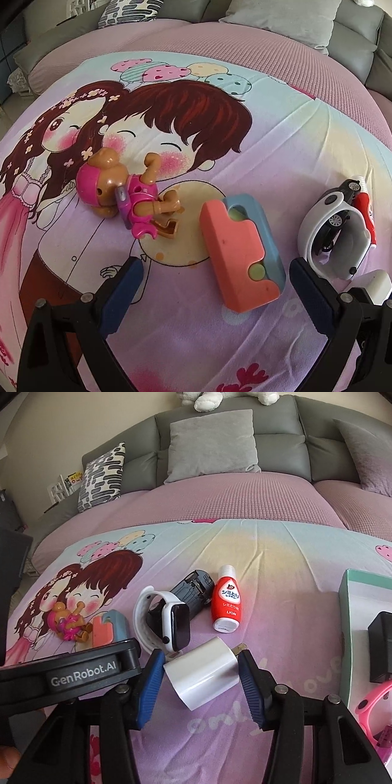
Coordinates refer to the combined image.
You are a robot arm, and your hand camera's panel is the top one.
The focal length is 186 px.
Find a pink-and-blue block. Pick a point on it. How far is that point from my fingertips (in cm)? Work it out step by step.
Where the fingertips would meet: pixel (215, 255), depth ≈ 13.1 cm
Pink-and-blue block: pixel (240, 253), depth ≈ 10.2 cm
Ahead = object depth - fingertip depth = 10.2 - 13.1 = -2.9 cm
Right of the fingertips ≈ 1.5 cm
Down from the fingertips ≈ -0.9 cm
Straight-line distance = √(ahead² + right² + down²) = √((-2.9)² + 1.5² + (-0.9)²) = 3.4 cm
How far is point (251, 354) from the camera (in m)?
0.092
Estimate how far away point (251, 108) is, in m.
0.173
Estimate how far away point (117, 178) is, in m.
0.104
